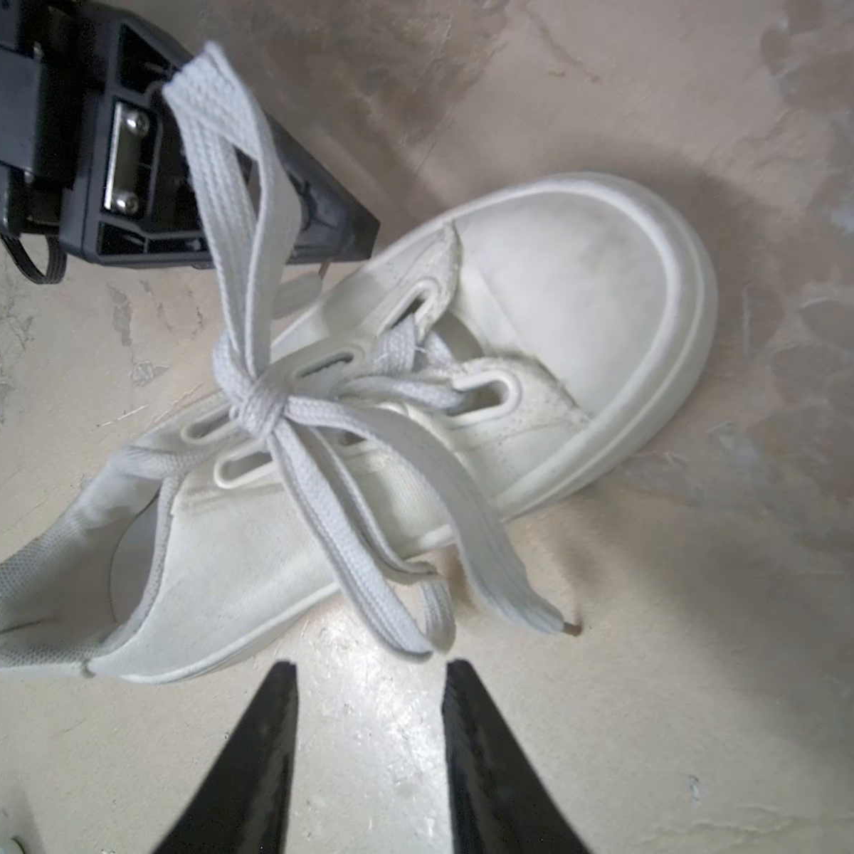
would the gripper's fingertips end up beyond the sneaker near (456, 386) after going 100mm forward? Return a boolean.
true

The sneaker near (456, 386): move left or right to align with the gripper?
left

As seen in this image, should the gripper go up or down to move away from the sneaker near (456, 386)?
down

